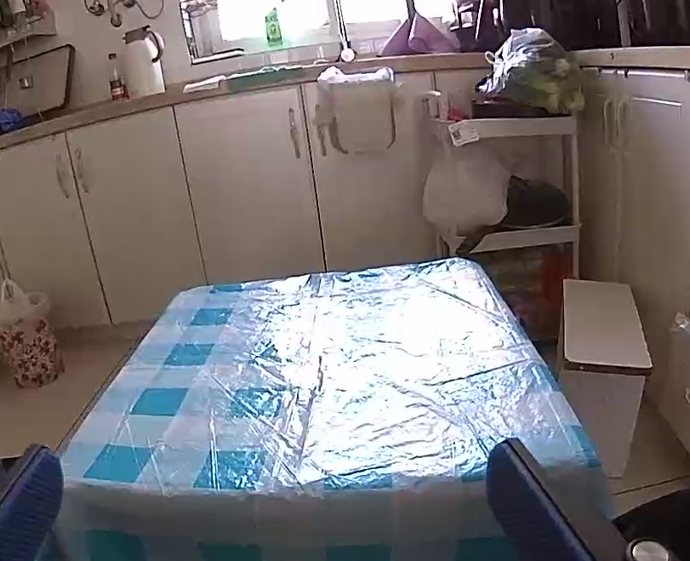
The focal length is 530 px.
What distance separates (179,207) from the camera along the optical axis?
149.1cm

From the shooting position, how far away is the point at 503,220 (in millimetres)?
1240

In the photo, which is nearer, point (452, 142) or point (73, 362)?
point (452, 142)

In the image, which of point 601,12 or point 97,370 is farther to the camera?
point 97,370

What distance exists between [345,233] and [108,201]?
73.2cm

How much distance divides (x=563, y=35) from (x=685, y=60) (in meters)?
0.651

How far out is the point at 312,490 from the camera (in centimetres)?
39.4

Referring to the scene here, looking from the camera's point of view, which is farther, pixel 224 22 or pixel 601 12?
pixel 224 22

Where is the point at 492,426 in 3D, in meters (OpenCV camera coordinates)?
(0.136, 0.130, 0.449)

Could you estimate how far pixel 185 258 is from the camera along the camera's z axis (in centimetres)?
154.8

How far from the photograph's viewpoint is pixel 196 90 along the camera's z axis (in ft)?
4.461

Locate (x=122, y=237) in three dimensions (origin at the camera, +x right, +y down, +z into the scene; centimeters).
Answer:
(-68.7, -13.8, 152.2)

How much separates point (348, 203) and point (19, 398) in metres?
1.167

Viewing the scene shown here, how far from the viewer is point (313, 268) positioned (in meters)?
1.556

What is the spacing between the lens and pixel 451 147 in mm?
1183

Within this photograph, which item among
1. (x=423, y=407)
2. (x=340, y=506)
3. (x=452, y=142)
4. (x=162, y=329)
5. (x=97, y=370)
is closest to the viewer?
(x=340, y=506)

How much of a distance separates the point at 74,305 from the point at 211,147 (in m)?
0.730

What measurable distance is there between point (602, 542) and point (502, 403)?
41.6 cm

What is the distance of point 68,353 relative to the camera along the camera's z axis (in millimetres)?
1604

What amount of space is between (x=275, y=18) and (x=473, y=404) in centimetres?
177.4

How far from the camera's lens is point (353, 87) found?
4.049 feet

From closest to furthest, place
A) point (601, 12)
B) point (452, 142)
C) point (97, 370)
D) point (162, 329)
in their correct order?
1. point (162, 329)
2. point (452, 142)
3. point (601, 12)
4. point (97, 370)

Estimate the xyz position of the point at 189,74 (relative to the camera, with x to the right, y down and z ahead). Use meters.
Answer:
(-0.578, -0.800, 1.839)
